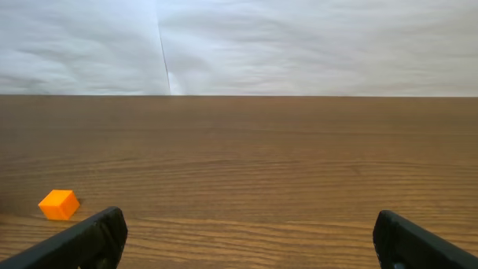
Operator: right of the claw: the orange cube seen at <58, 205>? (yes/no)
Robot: No.
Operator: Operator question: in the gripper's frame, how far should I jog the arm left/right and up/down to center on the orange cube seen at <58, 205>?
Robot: Left 23.1 cm and down 13.6 cm.
